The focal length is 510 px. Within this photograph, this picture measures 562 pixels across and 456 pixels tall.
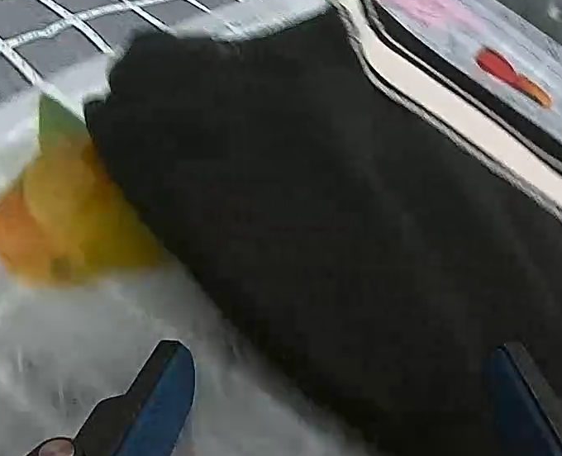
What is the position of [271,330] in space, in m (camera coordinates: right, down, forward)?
(-0.003, 0.026, 0.126)

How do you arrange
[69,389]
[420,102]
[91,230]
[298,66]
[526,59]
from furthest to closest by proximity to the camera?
[526,59], [420,102], [298,66], [91,230], [69,389]

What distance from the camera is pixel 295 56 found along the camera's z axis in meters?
0.20

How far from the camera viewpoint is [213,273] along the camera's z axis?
0.432 feet

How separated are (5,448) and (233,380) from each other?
0.06 metres

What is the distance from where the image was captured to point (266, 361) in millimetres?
128

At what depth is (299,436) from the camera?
11.7 cm

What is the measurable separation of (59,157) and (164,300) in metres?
0.06

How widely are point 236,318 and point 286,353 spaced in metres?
0.02

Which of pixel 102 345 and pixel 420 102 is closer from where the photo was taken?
pixel 102 345

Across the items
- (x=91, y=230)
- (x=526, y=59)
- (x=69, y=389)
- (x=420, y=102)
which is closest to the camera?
(x=69, y=389)

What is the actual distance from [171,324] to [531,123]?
0.24 metres

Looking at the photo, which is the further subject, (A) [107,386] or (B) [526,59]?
(B) [526,59]

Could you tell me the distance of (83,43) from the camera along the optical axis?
0.19 m

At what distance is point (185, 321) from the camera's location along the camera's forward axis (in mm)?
128

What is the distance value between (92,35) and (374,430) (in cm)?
18.2

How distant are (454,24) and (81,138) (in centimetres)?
37.6

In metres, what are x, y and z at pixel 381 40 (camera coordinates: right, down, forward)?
(0.052, -0.100, 0.254)

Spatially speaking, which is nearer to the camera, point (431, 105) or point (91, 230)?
point (91, 230)

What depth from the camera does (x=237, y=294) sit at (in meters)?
0.13

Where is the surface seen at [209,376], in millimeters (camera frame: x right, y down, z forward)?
(-18, 36, 120)

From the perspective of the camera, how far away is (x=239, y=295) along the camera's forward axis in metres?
0.13

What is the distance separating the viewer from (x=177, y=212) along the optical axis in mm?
137
